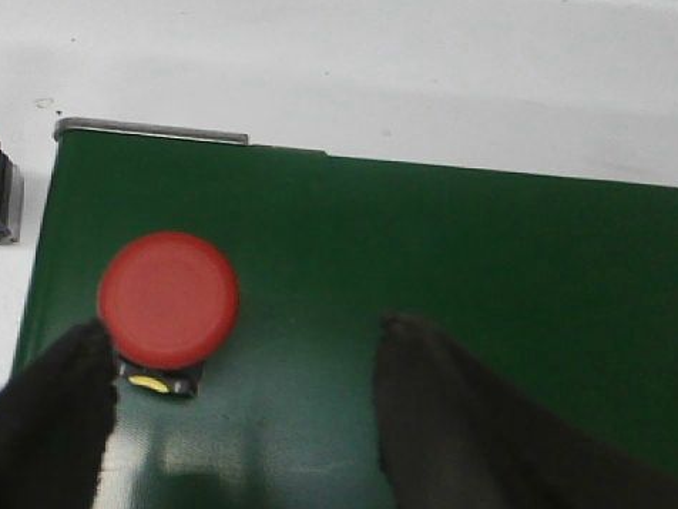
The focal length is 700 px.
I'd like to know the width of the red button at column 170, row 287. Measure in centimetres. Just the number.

4.1

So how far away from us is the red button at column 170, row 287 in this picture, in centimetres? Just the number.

20.9

